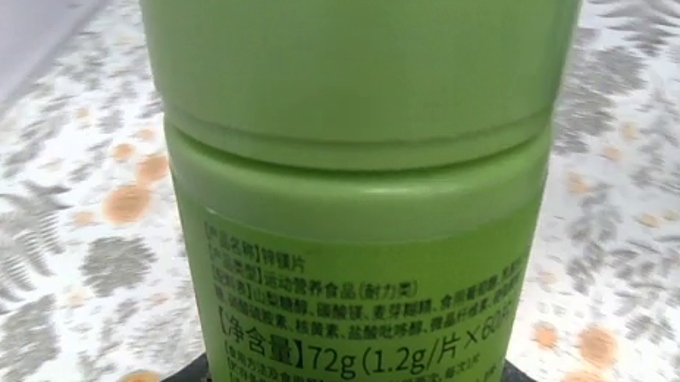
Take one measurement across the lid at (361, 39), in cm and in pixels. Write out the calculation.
True size ≈ 4.3 cm
Endpoints: (149, 39), (570, 39)
Size in pixels = 570 − 149 = 421 px
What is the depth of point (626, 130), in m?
0.502
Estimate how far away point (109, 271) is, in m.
0.483
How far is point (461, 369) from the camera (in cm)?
7.8
